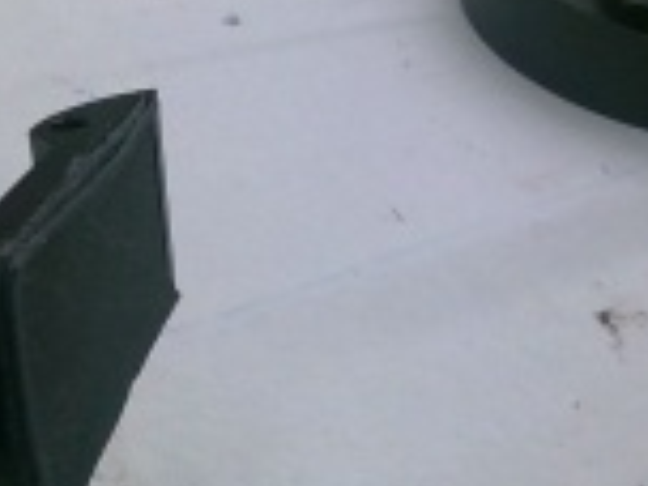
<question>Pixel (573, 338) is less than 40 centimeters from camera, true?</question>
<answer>yes</answer>
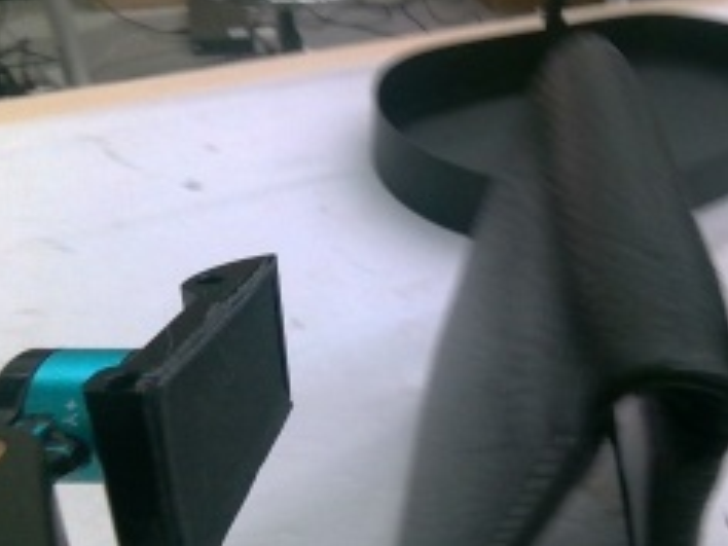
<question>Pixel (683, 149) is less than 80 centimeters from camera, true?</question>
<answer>yes</answer>
